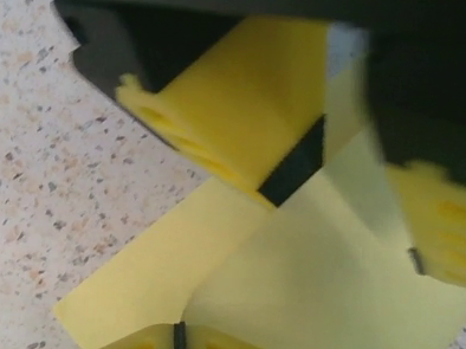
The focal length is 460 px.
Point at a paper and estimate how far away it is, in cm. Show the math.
Pixel: (142, 289)
Edge pixels: (140, 236), (189, 294)
Apparent size = sqrt((189 - 140)^2 + (294 - 236)^2) = 76 px
Physical size ≈ 2.4 cm
Distance from the camera = focal length * physical size / apparent size = 460 * 2.4 / 76 = 14.5 cm
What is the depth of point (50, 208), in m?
0.14
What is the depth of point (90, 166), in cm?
15.2
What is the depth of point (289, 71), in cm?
10.2
